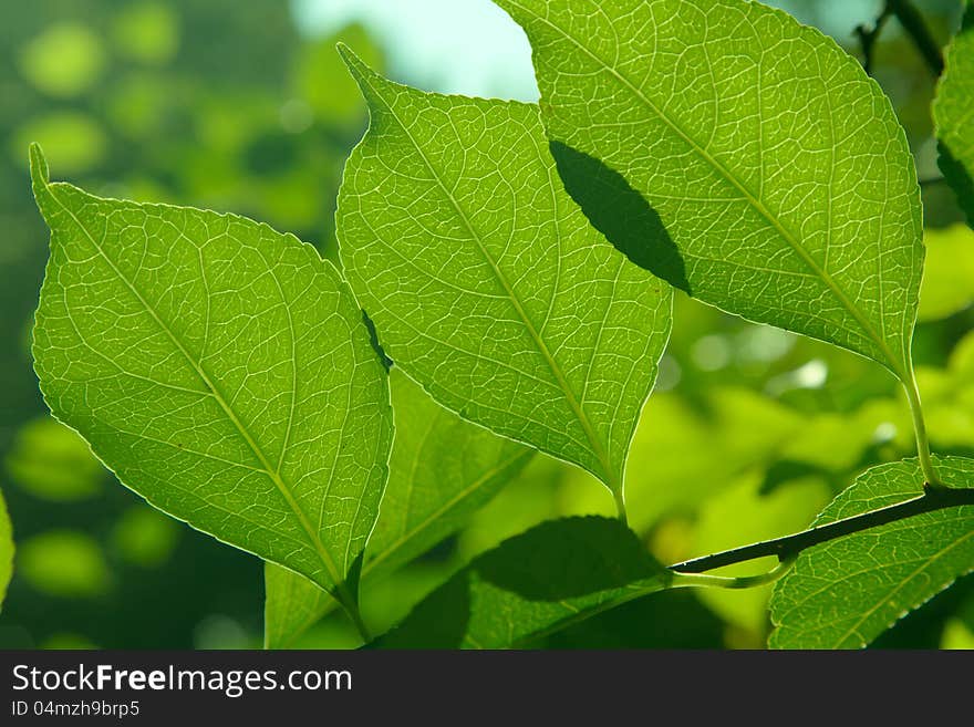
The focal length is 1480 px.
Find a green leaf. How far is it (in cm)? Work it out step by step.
Location: (217, 375)
Opposite edges: (31, 149), (366, 535)
Apparent size = √((366 − 31)² + (535 − 149)²) = 511 px
Actual size ≈ 6.8 cm
Distance from the camera = focal length × actual size ÷ apparent size = 1480 × 6.8 ÷ 511 = 19.7 cm
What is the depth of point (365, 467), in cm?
20.4
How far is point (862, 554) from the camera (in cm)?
20.5
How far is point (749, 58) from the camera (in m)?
0.188
